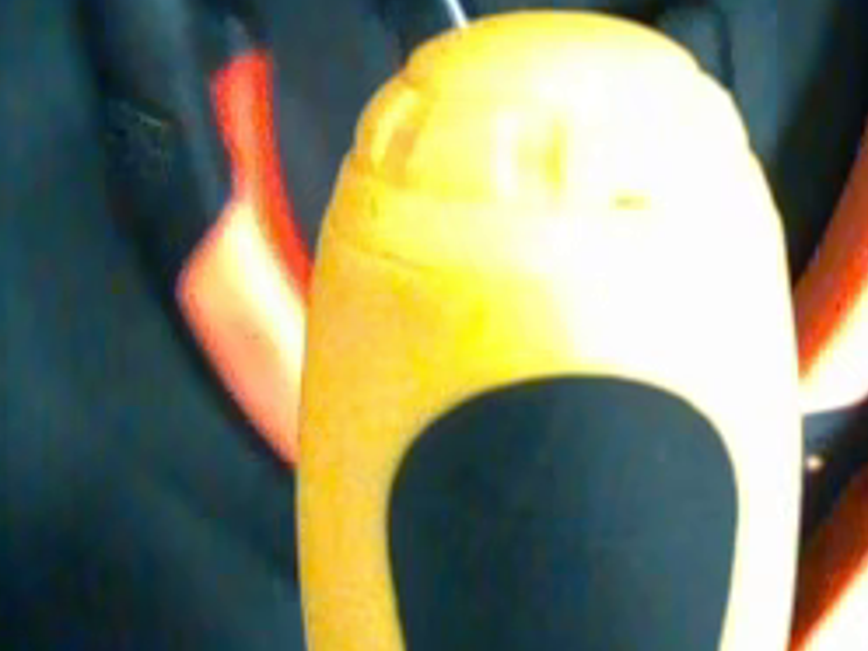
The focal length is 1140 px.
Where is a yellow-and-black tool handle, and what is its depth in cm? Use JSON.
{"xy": [547, 446], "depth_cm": 5.6}
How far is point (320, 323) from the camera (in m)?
0.06
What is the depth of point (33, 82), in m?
0.14
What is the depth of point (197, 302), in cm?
11.6
